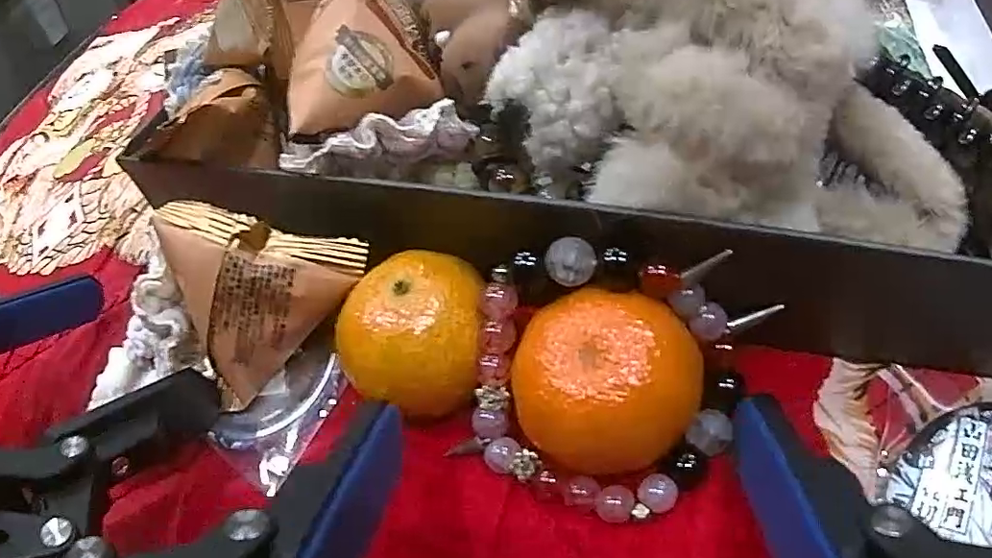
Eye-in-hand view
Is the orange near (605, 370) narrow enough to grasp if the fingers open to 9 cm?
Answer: yes
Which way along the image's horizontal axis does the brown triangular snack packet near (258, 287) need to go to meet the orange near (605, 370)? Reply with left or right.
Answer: right
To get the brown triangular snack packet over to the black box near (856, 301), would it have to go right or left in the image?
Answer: right
